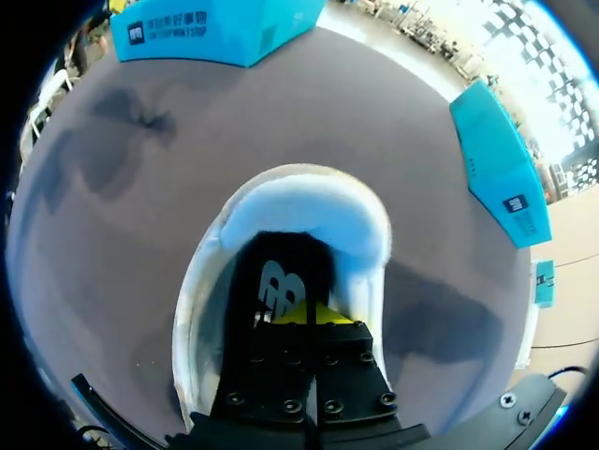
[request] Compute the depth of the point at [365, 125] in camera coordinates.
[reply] 220 millimetres
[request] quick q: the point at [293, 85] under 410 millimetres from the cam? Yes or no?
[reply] Yes
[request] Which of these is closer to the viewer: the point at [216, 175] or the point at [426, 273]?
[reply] The point at [216, 175]
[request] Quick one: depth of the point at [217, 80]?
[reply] 175 millimetres
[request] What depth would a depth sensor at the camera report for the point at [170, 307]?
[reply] 119 millimetres
